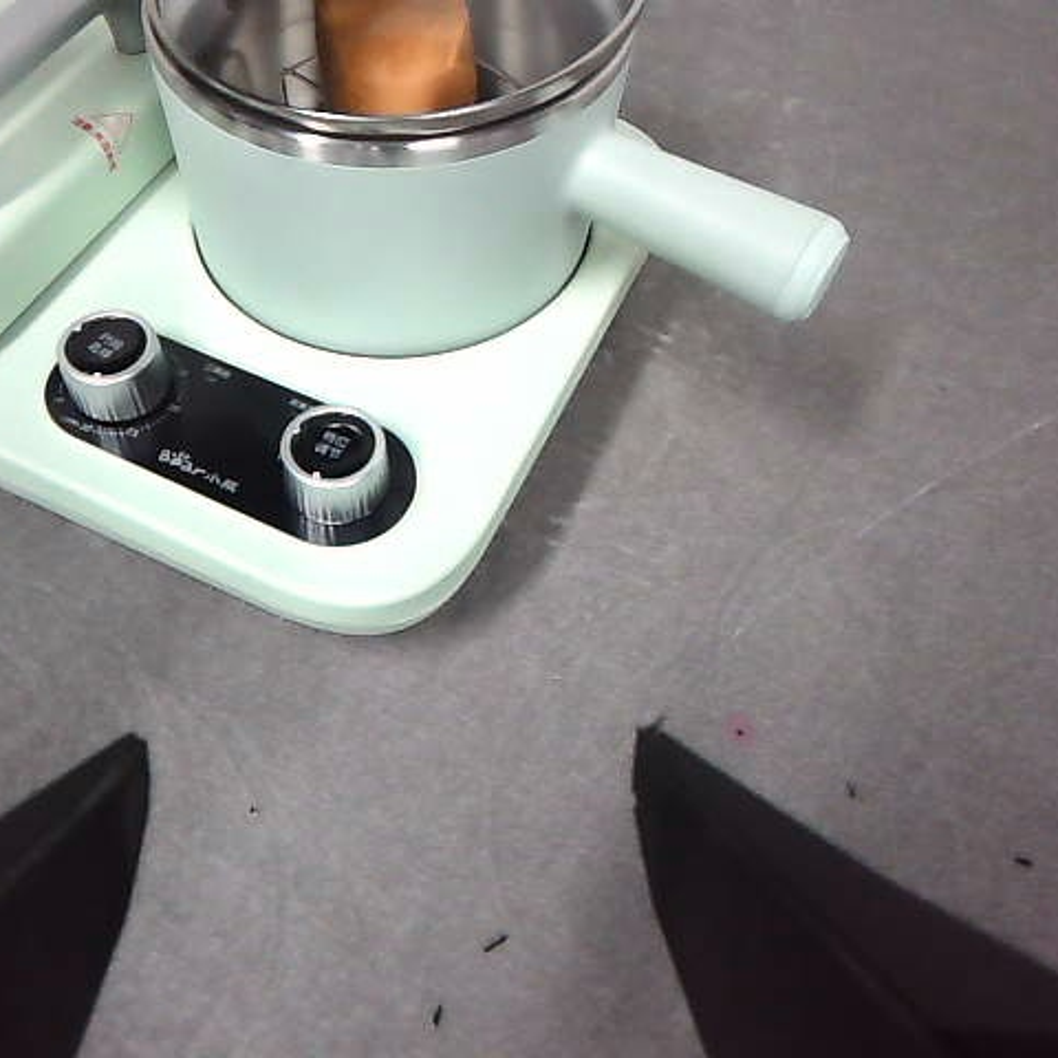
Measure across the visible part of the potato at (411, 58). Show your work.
Real size: about 5.2 cm
Opposite edges: (320, 58), (474, 58)
Size in pixels = 474 - 320 = 154 px
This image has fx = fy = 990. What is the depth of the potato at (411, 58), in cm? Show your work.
Depth = focal length * real size / size in pixels = 990 * 5.2 / 154 = 33.4 cm
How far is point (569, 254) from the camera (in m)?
0.35
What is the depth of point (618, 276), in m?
0.37
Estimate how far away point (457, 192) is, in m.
0.29
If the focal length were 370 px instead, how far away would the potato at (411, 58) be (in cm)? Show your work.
Depth = focal length * real size / size in pixels = 370 * 5.2 / 154 = 12.5 cm
